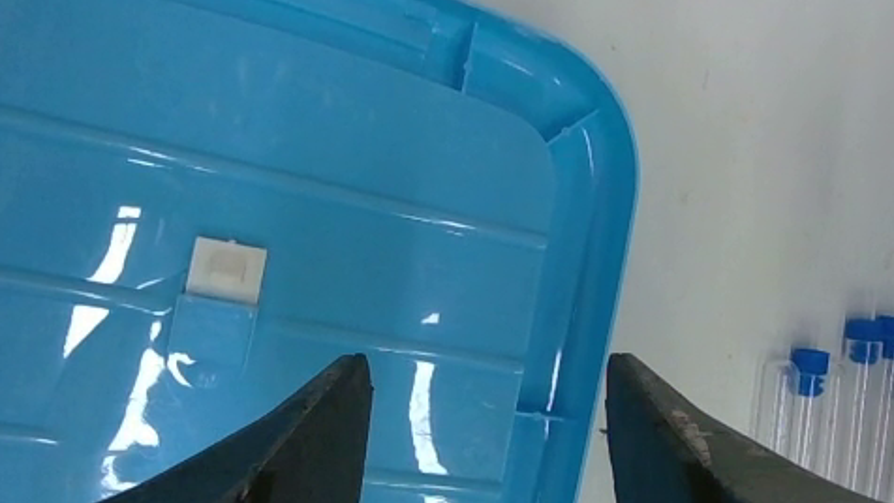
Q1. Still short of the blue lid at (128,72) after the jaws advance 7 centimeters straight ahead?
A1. Yes

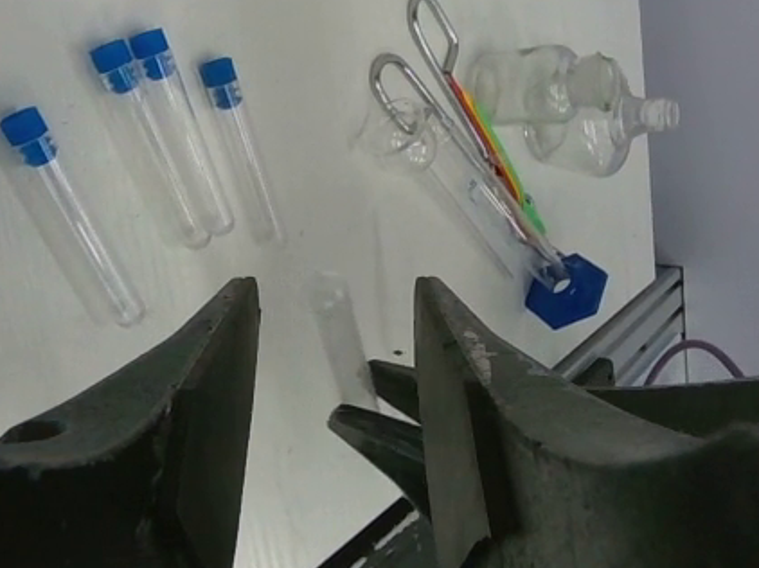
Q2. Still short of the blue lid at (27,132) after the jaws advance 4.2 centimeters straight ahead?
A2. Yes

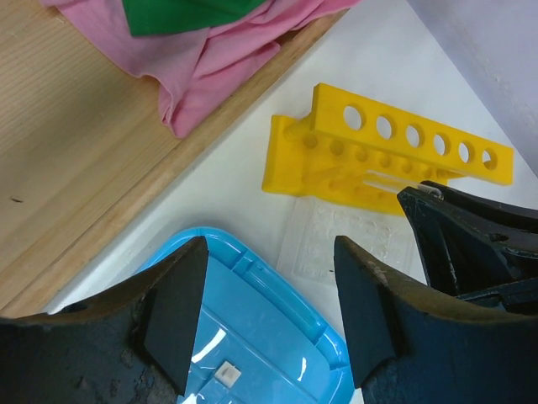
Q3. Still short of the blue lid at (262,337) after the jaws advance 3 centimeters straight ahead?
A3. No

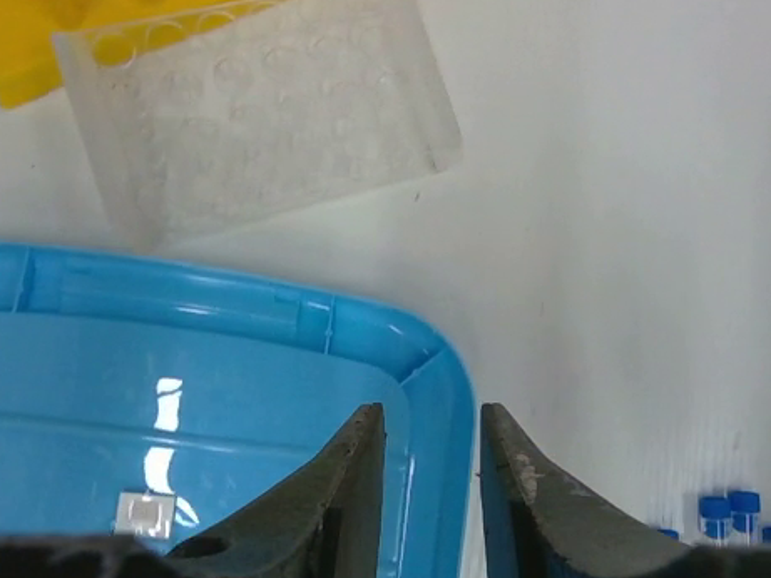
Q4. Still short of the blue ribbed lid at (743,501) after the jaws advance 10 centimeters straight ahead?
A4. No

